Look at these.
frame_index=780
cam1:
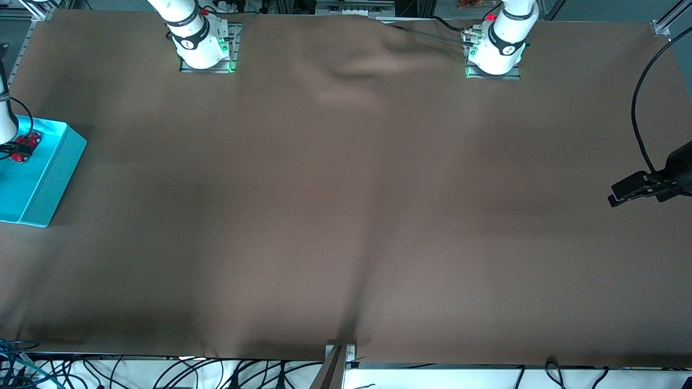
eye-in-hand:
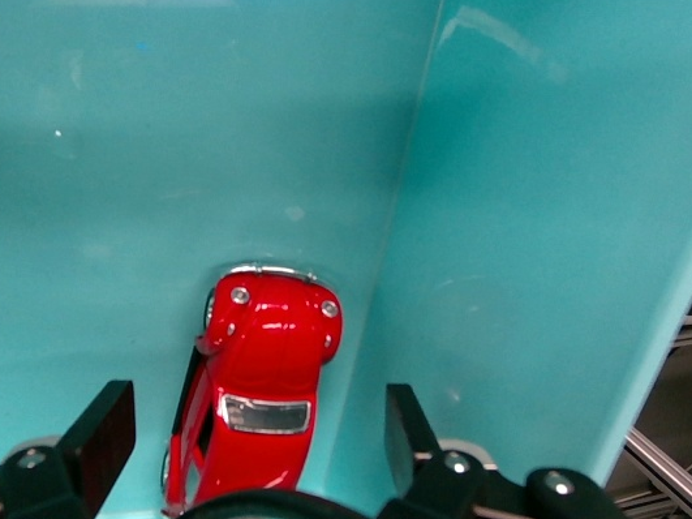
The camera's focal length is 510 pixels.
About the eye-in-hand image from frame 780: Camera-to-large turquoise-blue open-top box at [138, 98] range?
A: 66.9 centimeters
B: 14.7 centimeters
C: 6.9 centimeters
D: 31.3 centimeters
B

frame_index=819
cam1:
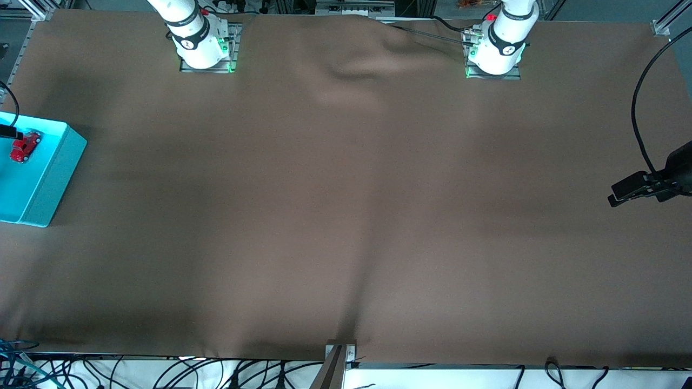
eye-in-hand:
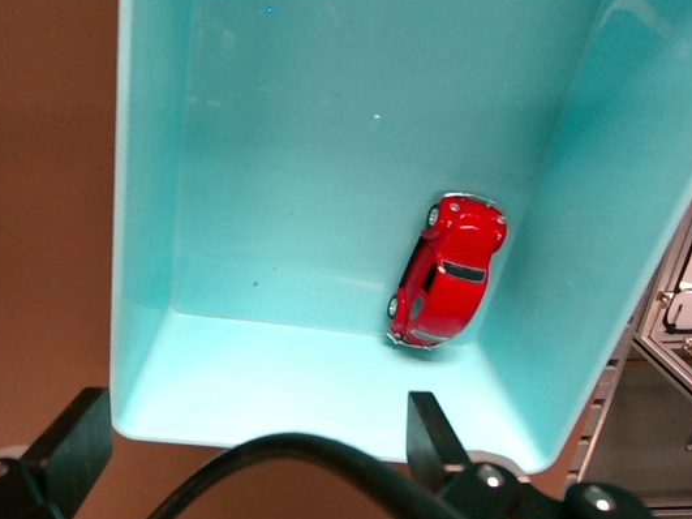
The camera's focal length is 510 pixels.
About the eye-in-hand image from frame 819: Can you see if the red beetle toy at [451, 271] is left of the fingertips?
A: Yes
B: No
B

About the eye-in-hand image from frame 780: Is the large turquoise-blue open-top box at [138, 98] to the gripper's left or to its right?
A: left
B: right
A

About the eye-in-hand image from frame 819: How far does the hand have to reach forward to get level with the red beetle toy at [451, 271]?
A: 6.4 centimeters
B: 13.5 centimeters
B

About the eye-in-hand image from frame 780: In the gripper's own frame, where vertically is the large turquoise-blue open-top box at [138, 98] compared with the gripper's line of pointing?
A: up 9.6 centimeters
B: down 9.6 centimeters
A

